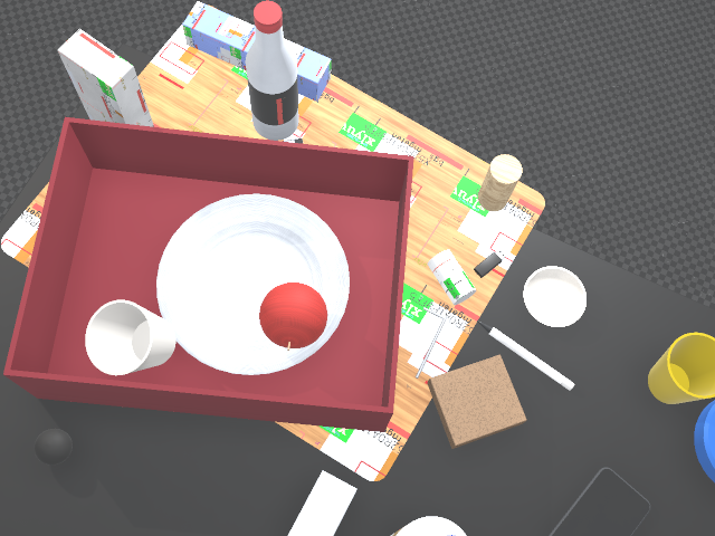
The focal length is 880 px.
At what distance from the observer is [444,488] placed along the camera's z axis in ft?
3.31

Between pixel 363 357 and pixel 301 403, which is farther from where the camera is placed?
pixel 363 357

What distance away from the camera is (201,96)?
1.17 meters

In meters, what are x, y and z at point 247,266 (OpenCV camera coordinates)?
(-0.134, -0.002, 1.081)

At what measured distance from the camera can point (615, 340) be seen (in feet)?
3.54

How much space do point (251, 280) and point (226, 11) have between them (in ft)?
4.72

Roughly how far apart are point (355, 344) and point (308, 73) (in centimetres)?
35.5

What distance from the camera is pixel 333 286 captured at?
1066 mm

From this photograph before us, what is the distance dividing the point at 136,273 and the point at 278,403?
27.6 cm

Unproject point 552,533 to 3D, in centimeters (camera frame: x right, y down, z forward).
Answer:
(22.1, 30.0, 99.0)

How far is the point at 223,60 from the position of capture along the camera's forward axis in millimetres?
1184

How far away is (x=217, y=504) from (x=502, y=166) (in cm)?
51.4

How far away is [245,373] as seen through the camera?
3.340ft

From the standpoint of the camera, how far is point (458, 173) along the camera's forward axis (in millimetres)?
1146

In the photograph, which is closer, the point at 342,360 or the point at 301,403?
the point at 301,403

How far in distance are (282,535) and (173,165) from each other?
45.9cm

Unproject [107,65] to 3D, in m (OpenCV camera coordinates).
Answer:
(-0.278, -0.226, 0.990)

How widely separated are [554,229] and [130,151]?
133.1 cm

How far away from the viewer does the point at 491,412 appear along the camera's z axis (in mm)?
1015

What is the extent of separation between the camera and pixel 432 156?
45.38 inches
